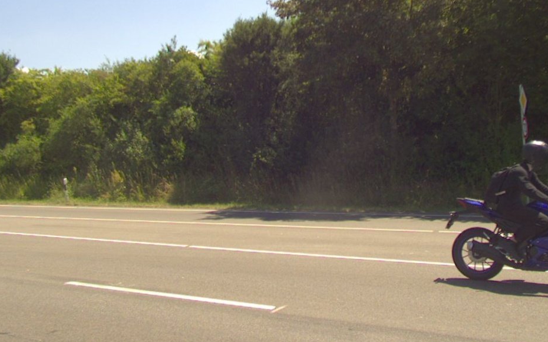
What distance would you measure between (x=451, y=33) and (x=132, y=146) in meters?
14.7

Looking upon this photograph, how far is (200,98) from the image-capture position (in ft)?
86.8

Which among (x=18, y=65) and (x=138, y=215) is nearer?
(x=138, y=215)

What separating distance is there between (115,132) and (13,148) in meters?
8.30

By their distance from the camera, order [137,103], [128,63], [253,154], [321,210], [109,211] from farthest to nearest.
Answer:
[128,63] > [137,103] > [253,154] > [109,211] > [321,210]

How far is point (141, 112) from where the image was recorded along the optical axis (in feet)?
91.5

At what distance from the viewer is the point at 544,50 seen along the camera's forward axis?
17.6m

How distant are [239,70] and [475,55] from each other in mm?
9125

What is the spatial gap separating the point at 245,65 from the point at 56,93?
46.8 ft

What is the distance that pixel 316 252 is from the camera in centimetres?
999

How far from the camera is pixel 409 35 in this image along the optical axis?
17.2m

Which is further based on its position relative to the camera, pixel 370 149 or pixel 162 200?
pixel 162 200

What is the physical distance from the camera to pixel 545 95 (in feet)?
58.4

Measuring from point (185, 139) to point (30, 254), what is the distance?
49.8ft

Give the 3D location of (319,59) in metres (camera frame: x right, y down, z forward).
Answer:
(1.38, -3.33, 17.96)

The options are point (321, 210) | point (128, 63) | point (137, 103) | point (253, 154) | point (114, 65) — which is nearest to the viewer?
point (321, 210)

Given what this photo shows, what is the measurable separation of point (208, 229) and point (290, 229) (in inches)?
78.5

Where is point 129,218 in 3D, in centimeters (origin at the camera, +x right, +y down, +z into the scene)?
(-448, 143, 1825)

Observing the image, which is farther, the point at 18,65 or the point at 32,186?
the point at 18,65

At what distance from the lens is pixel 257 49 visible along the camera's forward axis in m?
23.4

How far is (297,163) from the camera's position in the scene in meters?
21.8

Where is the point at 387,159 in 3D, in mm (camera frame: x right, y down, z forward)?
(3996, -409, 20852)

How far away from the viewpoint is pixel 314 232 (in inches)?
510
